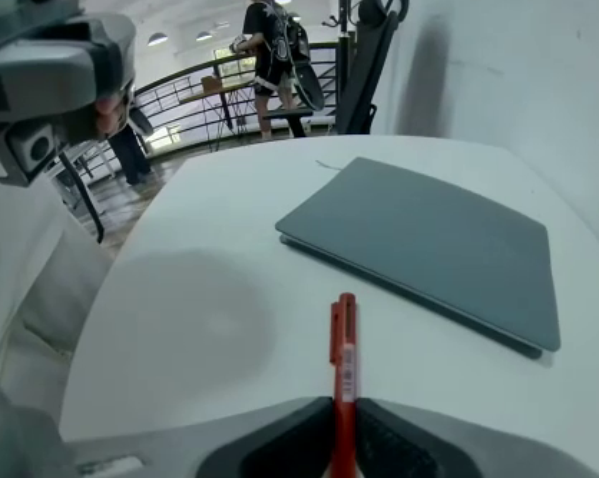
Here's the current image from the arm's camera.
**Question:** Report the depth value at the red pen at <341, 422>.
(A) 7 inches (B) 3 inches
**Answer:** B

**Question:** Estimate how far from the lens the white worktop at <174, 324> is.
(A) 6 inches (B) 9 inches
**Answer:** A

**Question:** dist the white worktop at <174, 324> to the red pen at <341, 422>?
(A) 8 inches (B) 6 inches
**Answer:** B

**Question:** which is nearer, the surface at <407, 100> or the surface at <209, 337>
(A) the surface at <209, 337> (B) the surface at <407, 100>
**Answer:** A

